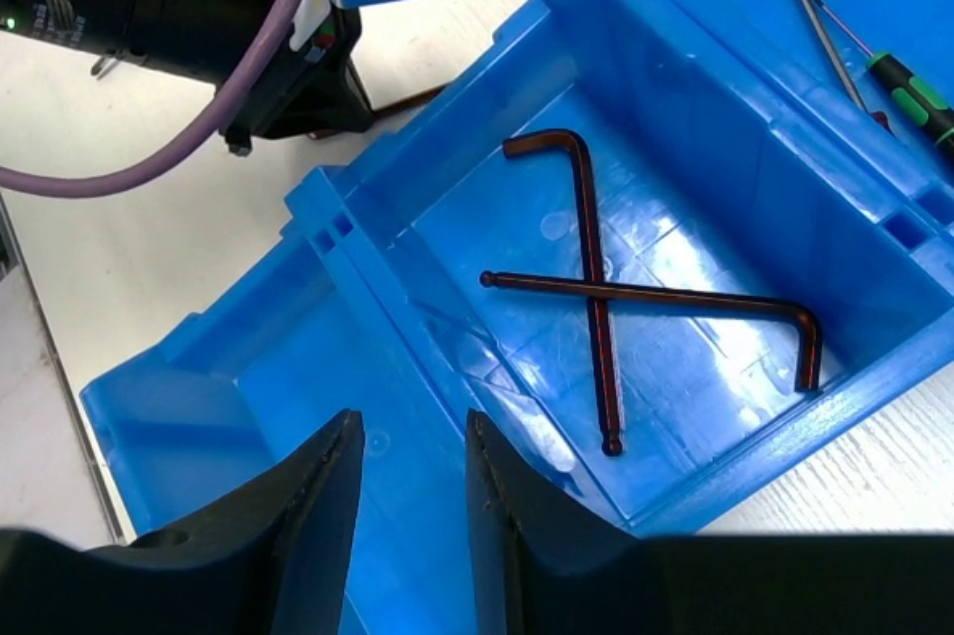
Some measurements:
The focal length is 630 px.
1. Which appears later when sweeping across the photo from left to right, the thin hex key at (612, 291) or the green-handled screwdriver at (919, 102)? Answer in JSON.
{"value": "the green-handled screwdriver"}
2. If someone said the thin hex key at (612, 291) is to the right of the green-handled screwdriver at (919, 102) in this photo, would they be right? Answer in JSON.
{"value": "no"}
